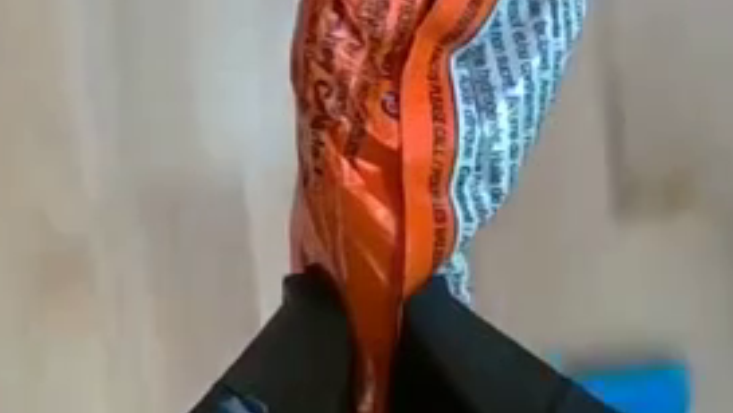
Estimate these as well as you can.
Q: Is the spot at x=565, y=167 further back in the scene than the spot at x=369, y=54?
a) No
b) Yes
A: b)
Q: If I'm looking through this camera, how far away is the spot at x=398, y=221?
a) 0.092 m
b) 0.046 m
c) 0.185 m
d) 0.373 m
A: a)
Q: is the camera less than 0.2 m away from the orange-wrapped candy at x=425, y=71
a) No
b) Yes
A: b)
